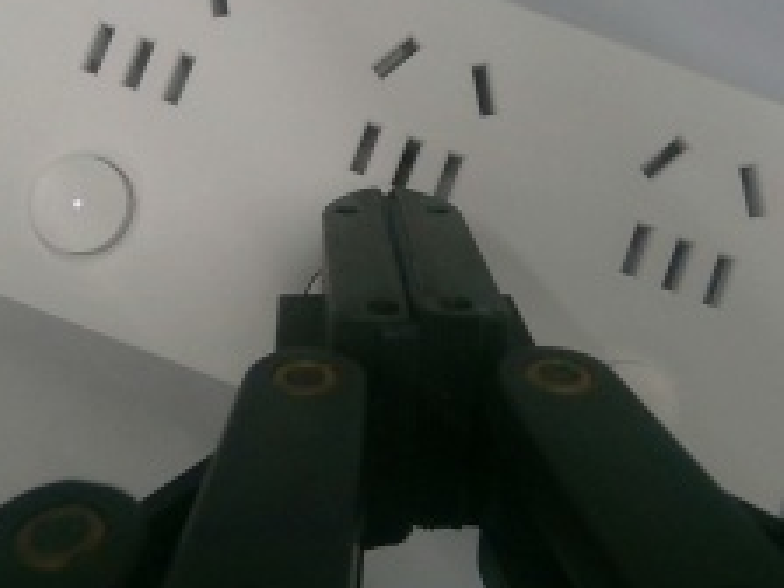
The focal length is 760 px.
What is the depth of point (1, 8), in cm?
11.4
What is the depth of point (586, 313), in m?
0.110
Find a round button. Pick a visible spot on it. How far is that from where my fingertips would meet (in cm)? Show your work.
Where the fingertips would meet: at (360, 250), depth ≈ 11.2 cm
Round button: at (82, 204), depth ≈ 11.0 cm
Forward = object depth − fingertip depth = 11.0 − 11.2 = -0.2 cm
Right of the fingertips ≈ -4.0 cm
Down from the fingertips ≈ -0.7 cm
Distance = √(forward² + right² + down²) = √((-0.2)² + (-4.0)² + (-0.7)²) = 4.1 cm
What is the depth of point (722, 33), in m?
0.145
